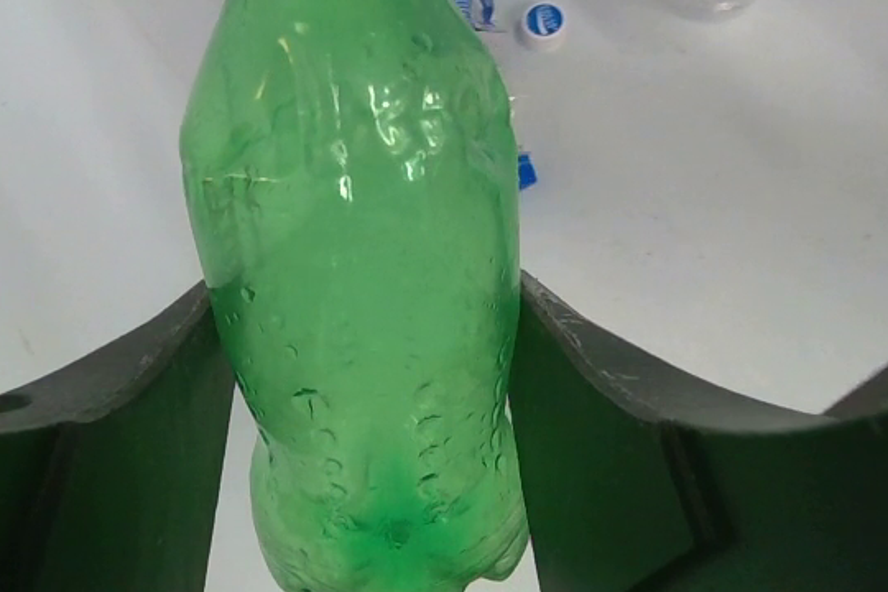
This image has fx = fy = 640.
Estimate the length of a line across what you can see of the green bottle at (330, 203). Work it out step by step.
True span ~ 5.8 cm
Edges: (187, 206), (516, 200)
Span in pixels = sqrt((516 - 187)**2 + (206 - 200)**2) = 329 px
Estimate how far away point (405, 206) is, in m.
0.099
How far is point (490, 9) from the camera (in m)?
0.428
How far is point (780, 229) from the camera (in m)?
0.374
